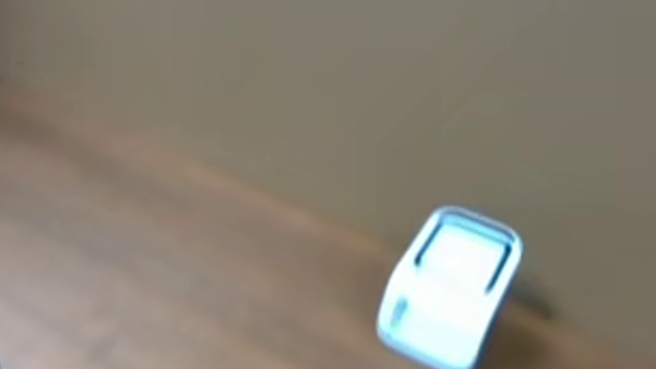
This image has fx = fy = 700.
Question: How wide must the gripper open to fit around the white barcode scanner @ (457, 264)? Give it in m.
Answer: 0.088 m

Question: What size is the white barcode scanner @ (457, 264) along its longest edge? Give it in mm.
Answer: 144 mm

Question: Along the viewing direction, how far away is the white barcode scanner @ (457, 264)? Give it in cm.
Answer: 60.0 cm

